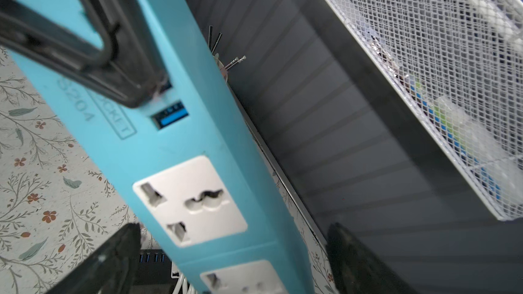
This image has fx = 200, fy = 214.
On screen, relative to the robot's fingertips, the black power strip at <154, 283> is lower.
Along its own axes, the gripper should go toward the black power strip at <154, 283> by 115 millimetres left and 234 millimetres down.
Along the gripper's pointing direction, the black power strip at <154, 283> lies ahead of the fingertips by 97 millimetres.
